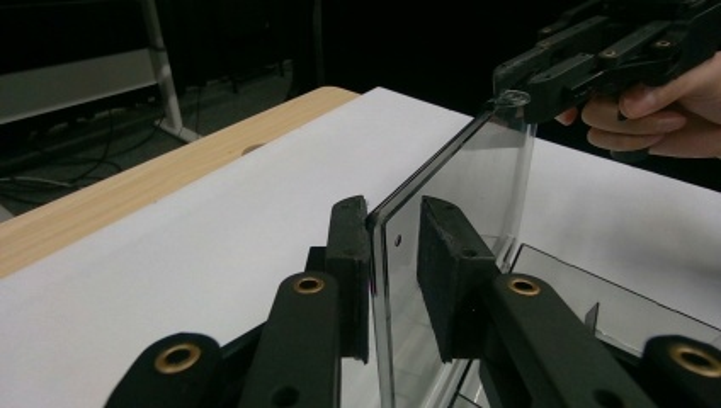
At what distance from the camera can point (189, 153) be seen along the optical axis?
1.464 feet

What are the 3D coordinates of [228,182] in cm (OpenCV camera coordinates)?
(-13.2, -2.2, 37.0)

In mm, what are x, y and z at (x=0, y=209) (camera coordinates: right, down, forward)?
(-1154, 18, 1177)

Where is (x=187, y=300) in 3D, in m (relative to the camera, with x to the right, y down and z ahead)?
(-0.121, 0.067, 0.258)

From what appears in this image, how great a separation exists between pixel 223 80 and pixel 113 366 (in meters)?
2.319

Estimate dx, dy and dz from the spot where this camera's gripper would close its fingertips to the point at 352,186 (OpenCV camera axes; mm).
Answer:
(-18, -26, 270)

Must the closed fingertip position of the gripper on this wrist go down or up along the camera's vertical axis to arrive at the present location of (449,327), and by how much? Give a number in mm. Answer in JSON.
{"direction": "down", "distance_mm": 18}

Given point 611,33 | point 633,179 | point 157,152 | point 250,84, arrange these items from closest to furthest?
1. point 611,33
2. point 633,179
3. point 157,152
4. point 250,84

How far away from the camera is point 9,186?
1387 millimetres

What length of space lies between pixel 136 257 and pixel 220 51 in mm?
2135

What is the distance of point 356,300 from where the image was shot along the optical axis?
0.076 meters

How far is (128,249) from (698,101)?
0.398m

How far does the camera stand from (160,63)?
1.551 meters

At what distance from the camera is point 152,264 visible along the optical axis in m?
0.280

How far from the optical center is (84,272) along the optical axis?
0.879 feet

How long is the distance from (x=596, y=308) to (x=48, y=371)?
342mm

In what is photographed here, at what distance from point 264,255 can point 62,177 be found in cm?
160.0

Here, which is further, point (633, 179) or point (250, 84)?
point (250, 84)

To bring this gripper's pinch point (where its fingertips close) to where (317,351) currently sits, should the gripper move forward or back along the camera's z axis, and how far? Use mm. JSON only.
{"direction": "back", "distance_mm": 60}

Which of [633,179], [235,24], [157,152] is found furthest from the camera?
[235,24]

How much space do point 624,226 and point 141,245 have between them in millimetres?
447

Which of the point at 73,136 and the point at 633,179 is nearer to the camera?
the point at 633,179

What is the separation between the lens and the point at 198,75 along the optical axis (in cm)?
207.9

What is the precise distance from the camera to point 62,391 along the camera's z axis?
0.204m

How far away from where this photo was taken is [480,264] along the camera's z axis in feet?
0.236

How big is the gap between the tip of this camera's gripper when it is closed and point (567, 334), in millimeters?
63
